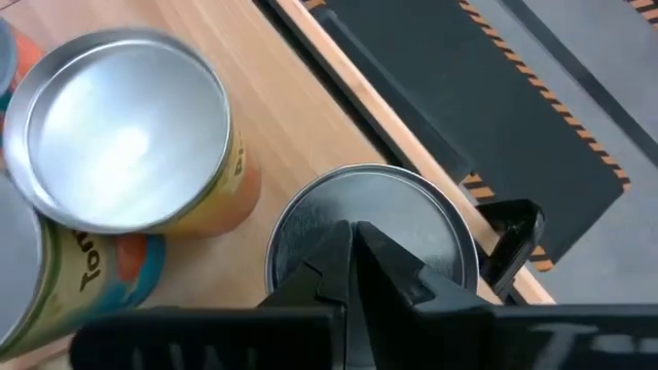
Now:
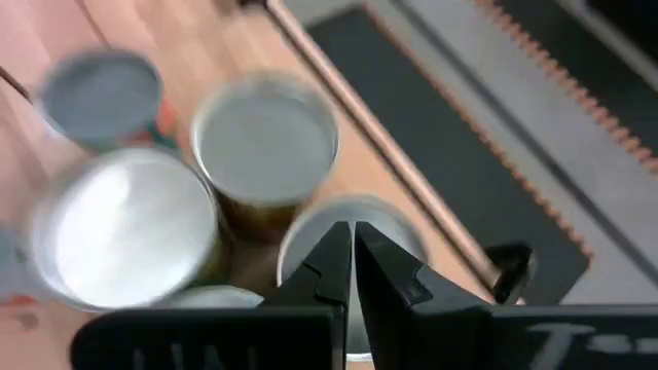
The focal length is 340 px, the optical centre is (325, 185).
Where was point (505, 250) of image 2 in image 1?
[507, 209]
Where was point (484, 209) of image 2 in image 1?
[508, 138]
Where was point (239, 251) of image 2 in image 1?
[172, 239]
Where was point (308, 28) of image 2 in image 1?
out of view
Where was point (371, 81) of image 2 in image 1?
[379, 1]
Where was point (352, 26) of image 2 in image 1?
out of view
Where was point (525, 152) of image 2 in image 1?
[558, 70]
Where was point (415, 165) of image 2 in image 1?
[431, 95]
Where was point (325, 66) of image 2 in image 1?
out of view
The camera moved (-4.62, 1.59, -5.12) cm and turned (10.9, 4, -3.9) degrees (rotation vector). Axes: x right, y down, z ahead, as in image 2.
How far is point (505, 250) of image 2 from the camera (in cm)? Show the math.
In image 1: (507, 209)
Lens distortion: small
Without the rotation = (507, 209) rotated by (-10.9, -4, 3.9) degrees = (479, 285)
Parallax in y = 285 - 250 = 35 px
Pixels from centre = 285 - 185 = 100 px
Depth = (focal length * move down - pixels from centre * move ahead) / parallax = (340 * 1.59 - 100 * (-5.12)) / 35 = (540.6 - (-512)) / 35 = 1052.6 / 35 = 30.1 cm
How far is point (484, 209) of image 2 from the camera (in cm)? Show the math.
In image 1: (508, 138)
Lens distortion: small
Without the rotation = (508, 138) rotated by (-10.9, -4, 3.9) degrees = (478, 215)
Parallax in x = 478 - 484 = -6 px, too small to triangulate
Estimated depth ~ 127.2 cm
